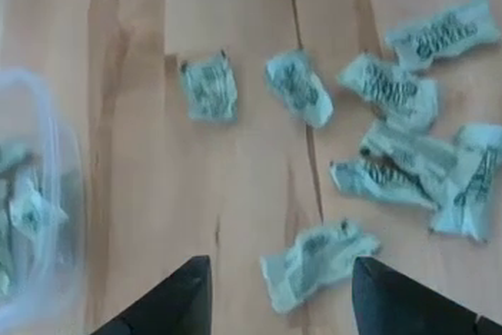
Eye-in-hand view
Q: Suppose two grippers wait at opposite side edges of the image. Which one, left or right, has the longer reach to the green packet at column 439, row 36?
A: left
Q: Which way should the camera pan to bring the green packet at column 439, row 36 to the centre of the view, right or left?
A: right
